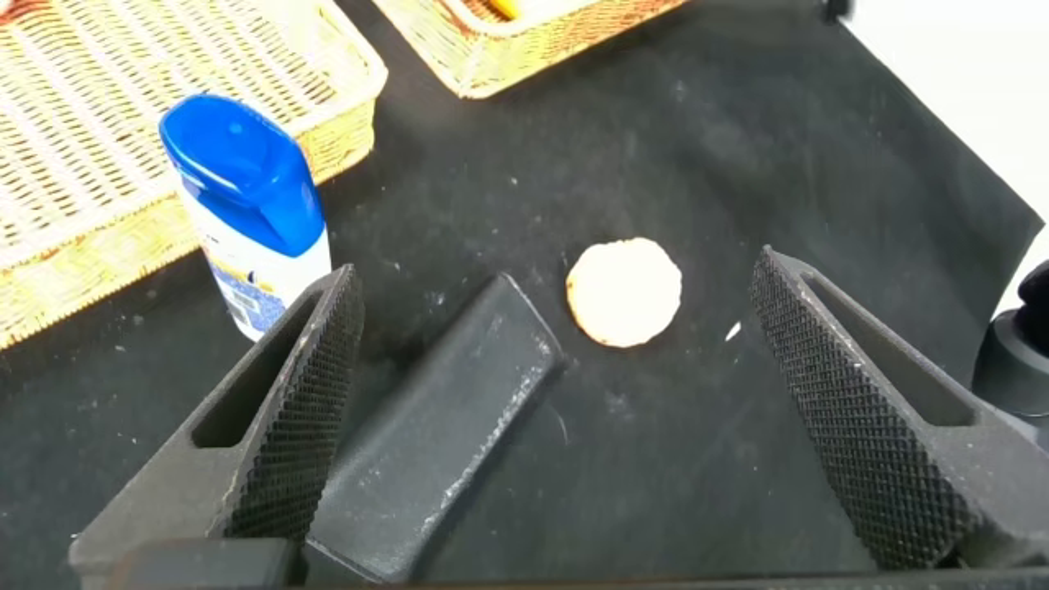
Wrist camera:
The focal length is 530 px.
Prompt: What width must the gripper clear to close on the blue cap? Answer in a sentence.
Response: For the blue cap, the width is 1.4 inches.

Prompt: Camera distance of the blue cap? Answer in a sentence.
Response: Looking through the camera, the blue cap is about 6.7 inches away.

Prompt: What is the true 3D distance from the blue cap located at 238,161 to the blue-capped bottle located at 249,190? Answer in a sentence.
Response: The blue cap located at 238,161 and the blue-capped bottle located at 249,190 sit about 0.4 inches from each other.

